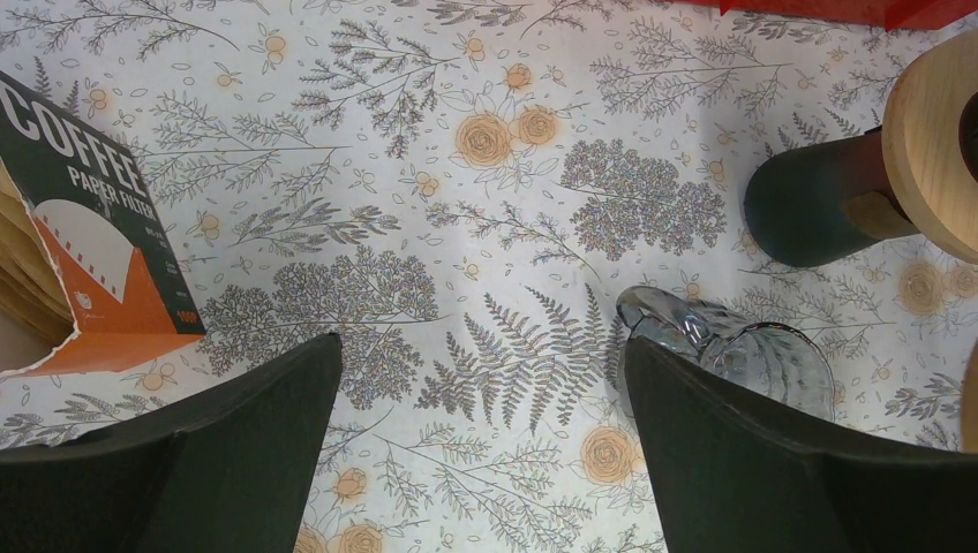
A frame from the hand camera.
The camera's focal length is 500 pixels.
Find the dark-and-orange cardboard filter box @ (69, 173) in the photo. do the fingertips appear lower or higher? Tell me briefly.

The fingertips are lower in the photo.

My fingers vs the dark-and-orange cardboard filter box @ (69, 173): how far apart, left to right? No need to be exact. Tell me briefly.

Close to 20 cm to the left.

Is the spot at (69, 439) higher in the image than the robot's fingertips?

No.

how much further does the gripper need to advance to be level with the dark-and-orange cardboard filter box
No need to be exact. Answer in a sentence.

The dark-and-orange cardboard filter box is 11 cm ahead.

